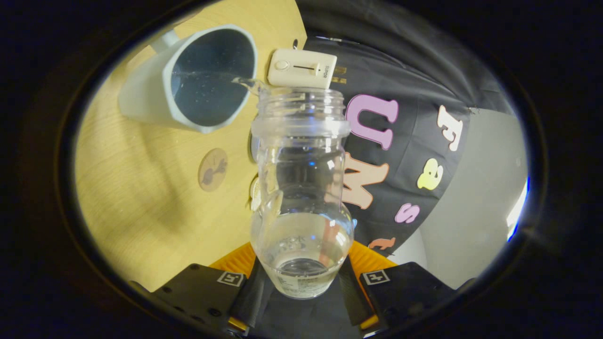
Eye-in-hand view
Could you estimate how far pixel (280, 85) is from the camera (m)? -> 0.32 metres
Find the depth of pixel (289, 128). Give it in m. -> 0.06 metres
depth check: pixel (239, 147) vs pixel (183, 234), which is farther -> pixel (239, 147)
What distance separates pixel (197, 243) from pixel (280, 85) (m)? -> 0.45 metres
What is the range offset of pixel (197, 243) behind pixel (218, 121) (m)? -> 0.14 metres
Estimate depth: pixel (360, 203). Give it in m. -> 0.90 metres
Estimate, in the real 3D scene, the distance from pixel (239, 147) to pixel (183, 234). Give it in m. -> 0.25 metres
